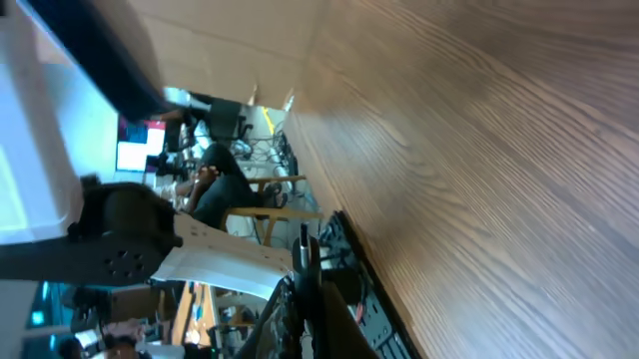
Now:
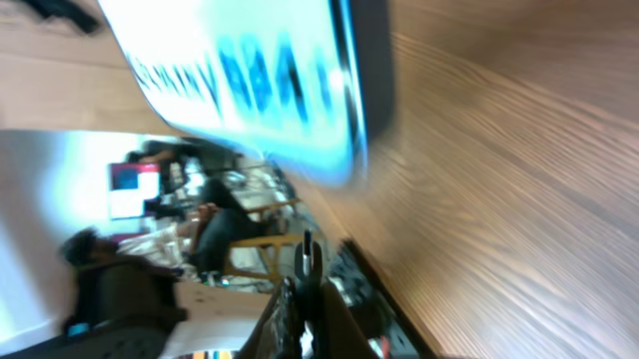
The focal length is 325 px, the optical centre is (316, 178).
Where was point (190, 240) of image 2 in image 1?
[188, 200]
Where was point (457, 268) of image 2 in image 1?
[438, 247]
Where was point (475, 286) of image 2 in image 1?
[451, 265]
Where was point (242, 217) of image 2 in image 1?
[242, 186]
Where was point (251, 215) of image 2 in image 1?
[251, 186]
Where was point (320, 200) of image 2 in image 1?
[320, 173]
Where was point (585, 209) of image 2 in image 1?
[563, 202]
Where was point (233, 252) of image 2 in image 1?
[228, 219]
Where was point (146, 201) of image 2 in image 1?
[150, 157]
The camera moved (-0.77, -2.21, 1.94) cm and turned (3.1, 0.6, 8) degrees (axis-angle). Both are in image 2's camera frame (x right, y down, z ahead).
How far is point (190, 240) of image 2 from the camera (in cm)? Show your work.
Match in image 1: (188, 200)
Lens distortion: small
With the camera's turn undone = (188, 200) rotated by (-3.1, -0.6, -8) degrees = (189, 236)
Disparity in y = 236 - 240 = -4 px, too small to triangulate
Estimated depth ≈ 167.4 cm
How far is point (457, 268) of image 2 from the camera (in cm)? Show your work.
Match in image 1: (438, 247)
Lens distortion: small
With the camera's turn undone = (438, 247) rotated by (-3.1, -0.6, -8) degrees = (445, 248)
Disparity in y = 248 - 268 = -20 px
Pixels from centre = 248 - 178 = 70 px
Depth = (focal length × move down - pixels from centre × move ahead) / disparity = (325 × (-2.21) - 70 × 1.94) / (-20) = (-718.25 - 135.8) / (-20) = -854.05 / (-20) = 42.7 cm
